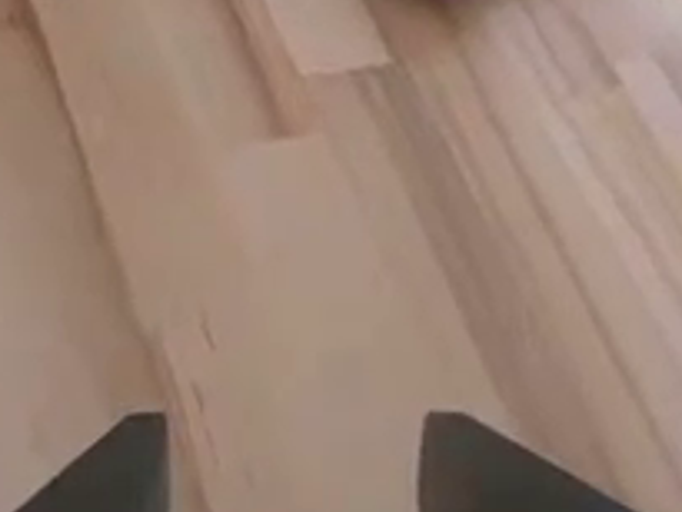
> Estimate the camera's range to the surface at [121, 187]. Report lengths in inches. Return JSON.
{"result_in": 14.9}
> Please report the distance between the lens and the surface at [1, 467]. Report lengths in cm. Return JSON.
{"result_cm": 31.7}
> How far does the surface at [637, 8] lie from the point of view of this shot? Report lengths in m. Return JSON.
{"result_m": 0.498}
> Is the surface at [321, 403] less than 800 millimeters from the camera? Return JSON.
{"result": true}
